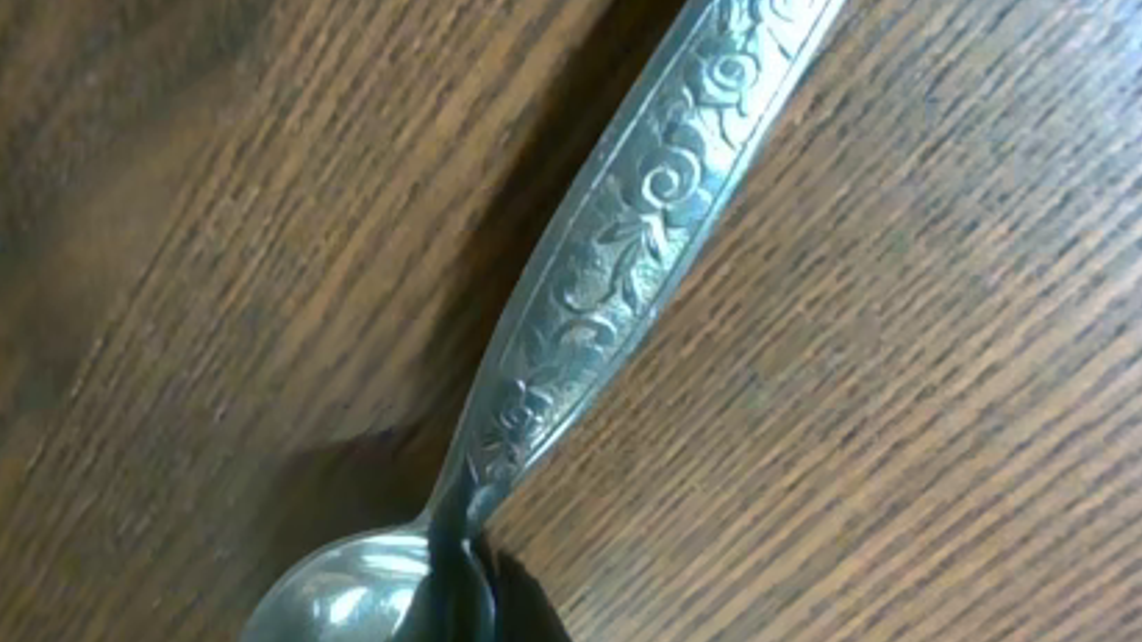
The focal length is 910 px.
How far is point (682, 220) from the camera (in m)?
0.07
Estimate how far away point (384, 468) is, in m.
0.09
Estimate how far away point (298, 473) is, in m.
0.09
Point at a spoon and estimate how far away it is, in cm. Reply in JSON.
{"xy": [712, 90], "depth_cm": 7.1}
